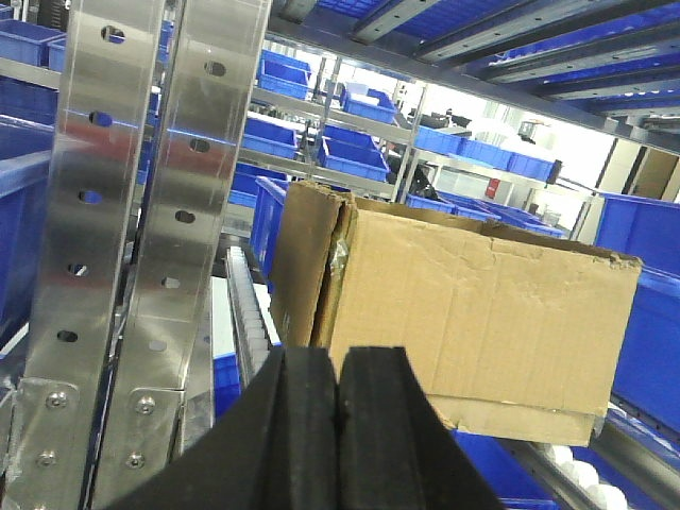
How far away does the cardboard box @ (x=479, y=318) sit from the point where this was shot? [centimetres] About 47 cm.
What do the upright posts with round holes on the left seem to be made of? Shiny metal, probably steel
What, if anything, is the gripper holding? The gripper doesn't appear to be holding anything.
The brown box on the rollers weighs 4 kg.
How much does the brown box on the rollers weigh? 4 kg
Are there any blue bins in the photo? Yes, there are several blue bins on the racks.
